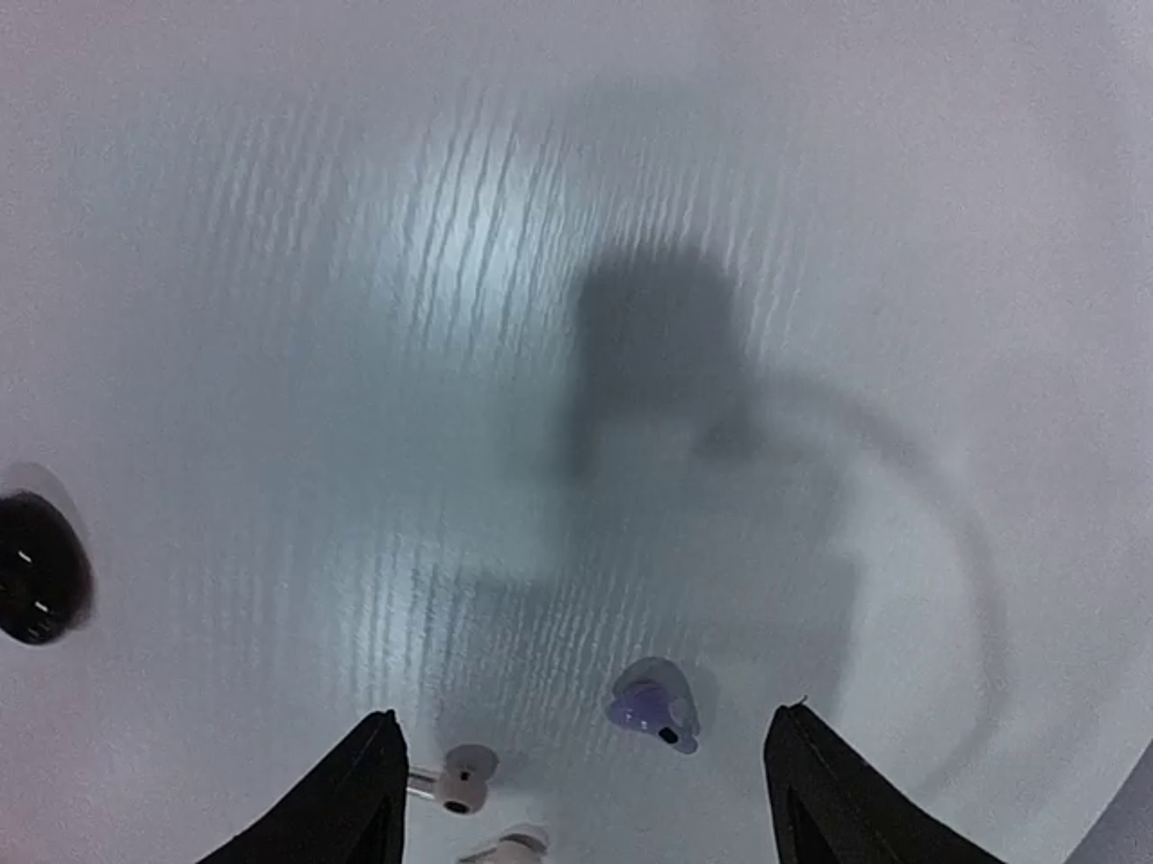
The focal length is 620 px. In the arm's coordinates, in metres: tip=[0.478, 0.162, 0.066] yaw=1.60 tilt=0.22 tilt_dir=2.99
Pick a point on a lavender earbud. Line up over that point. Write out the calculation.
Lavender earbud: at (654, 702)
Where the gripper would land: (574, 590)
Error right in the picture ≈ 0.019 m
Error up in the picture ≈ -0.031 m
Picture right, in the arm's axes = (cos(yaw), sin(yaw)) = (cos(1.60), sin(1.60)) = (-0.029, 1.000)
Picture up, in the arm's axes = (-sin(yaw), cos(yaw)) = (-1.000, -0.029)
Move = error right × picture right + error up × picture up = 0.019 × (-0.029, 1.000) + (-0.031) × (-1.000, -0.029) = (0.030, 0.020) m
New position = tip + move = (0.478, 0.162) + (0.030, 0.020) = (0.508, 0.182) m
Length of the move = √(0.030² + 0.020²) = 0.036 m
Lined up to begin with (within 0.02 m)? 0.036 ≥ 0.02, so no
